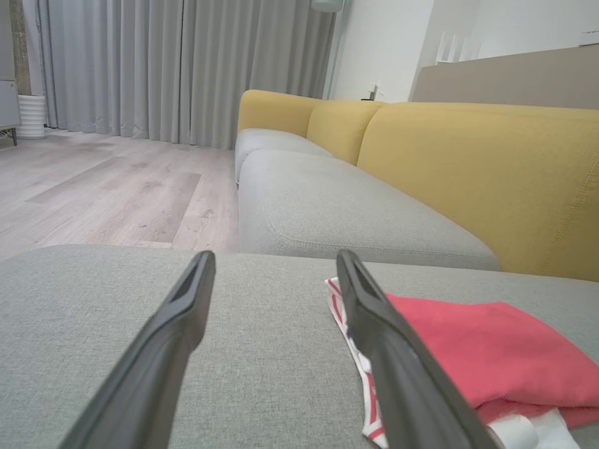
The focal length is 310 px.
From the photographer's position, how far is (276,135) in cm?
220.7

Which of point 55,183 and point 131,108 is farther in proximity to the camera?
point 131,108

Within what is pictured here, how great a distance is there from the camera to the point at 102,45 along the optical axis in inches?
112.44

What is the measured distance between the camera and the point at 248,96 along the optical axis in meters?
2.640

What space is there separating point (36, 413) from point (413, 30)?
220.3cm

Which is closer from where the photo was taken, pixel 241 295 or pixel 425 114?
pixel 241 295

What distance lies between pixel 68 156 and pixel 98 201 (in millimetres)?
1011

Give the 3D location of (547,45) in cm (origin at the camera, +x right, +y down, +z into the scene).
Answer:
(102.1, -74.0, 131.1)

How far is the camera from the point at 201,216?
1462 millimetres

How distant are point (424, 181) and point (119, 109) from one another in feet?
10.610

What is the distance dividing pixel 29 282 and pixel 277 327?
0.260 meters

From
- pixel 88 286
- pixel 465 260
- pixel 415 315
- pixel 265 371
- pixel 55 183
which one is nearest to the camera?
pixel 265 371

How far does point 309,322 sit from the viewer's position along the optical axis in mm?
286

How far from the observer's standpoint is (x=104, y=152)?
236.0 cm

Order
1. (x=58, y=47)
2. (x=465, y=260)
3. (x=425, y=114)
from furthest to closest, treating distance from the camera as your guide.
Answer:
1. (x=58, y=47)
2. (x=425, y=114)
3. (x=465, y=260)

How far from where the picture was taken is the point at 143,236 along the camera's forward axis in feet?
3.830

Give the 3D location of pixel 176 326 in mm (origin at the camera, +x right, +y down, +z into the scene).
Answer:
(-29, 24, 68)

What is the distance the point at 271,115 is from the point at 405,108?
155.8cm

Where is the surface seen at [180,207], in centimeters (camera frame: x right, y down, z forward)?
(-60.9, -8.5, 152.7)

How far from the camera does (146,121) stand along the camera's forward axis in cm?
318.6

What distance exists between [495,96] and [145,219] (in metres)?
1.527

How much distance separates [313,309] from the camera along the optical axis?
0.305 meters

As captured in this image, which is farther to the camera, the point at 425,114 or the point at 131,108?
the point at 131,108
